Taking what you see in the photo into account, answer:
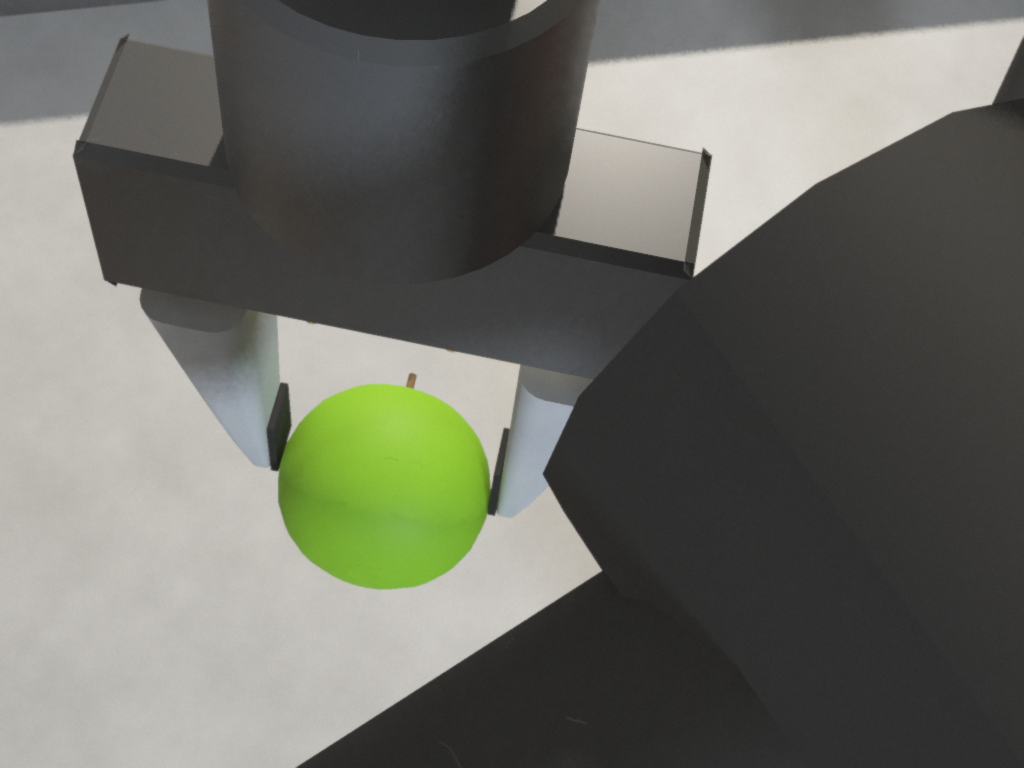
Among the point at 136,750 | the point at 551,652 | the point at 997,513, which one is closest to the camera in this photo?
the point at 997,513

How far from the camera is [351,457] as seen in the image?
0.45 m

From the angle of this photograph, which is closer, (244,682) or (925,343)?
(925,343)

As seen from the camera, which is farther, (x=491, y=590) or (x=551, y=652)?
(x=491, y=590)

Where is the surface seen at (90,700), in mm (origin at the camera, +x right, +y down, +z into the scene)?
(-209, 157, 800)

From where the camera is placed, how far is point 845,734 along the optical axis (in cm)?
20.9

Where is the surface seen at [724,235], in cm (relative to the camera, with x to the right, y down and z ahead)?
(12.1, -8.5, 92.1)

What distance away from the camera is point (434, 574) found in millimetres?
467

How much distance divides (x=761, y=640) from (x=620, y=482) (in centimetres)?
3.1

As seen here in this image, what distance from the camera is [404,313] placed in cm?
36.9

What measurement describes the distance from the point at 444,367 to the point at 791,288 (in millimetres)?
671

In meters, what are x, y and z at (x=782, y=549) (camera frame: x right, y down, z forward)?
(0.036, 0.022, 0.213)

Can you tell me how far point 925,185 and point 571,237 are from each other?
12.7 cm

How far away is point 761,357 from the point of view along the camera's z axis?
8.47 inches

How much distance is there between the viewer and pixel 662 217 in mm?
341

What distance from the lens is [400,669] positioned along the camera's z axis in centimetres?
80.9

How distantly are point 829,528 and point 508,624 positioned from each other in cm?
62.2

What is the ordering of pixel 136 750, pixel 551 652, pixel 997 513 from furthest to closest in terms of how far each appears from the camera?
pixel 136 750 > pixel 551 652 > pixel 997 513

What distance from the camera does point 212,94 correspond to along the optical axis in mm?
348

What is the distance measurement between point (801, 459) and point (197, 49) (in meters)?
0.82

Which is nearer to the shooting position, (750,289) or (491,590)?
(750,289)

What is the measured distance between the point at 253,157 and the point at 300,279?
0.196ft

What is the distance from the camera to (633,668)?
23.3 cm
